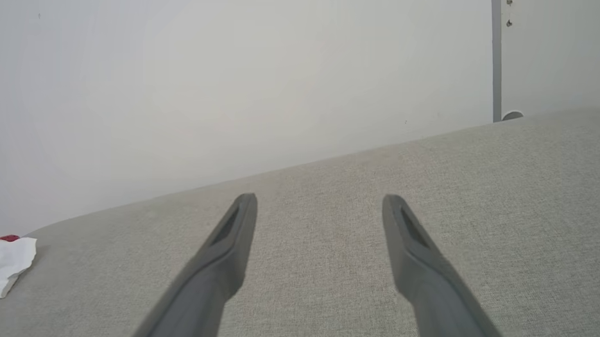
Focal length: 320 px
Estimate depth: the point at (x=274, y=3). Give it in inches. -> ~20.4 in
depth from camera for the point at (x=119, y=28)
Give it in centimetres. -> ~56.6 cm
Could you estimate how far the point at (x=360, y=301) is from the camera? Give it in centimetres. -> ~25.3 cm
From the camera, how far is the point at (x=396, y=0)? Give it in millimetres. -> ~496 mm
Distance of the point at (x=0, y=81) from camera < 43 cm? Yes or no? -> no
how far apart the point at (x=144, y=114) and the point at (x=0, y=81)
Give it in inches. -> ~11.8 in
